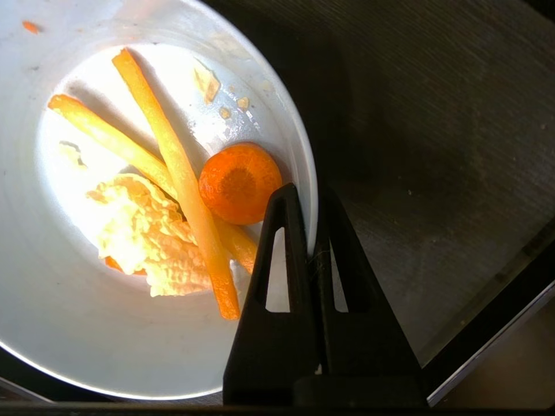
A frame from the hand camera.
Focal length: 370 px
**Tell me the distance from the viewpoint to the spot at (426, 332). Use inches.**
Somewhere near 6.5 inches.

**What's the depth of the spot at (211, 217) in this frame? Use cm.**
The depth is 13.0 centimetres.

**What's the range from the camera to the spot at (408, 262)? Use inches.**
It's 6.0 inches away.

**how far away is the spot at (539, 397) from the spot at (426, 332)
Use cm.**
Around 7.3 centimetres.

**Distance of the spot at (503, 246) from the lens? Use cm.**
About 14.9 centimetres from the camera.

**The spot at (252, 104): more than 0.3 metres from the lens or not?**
no

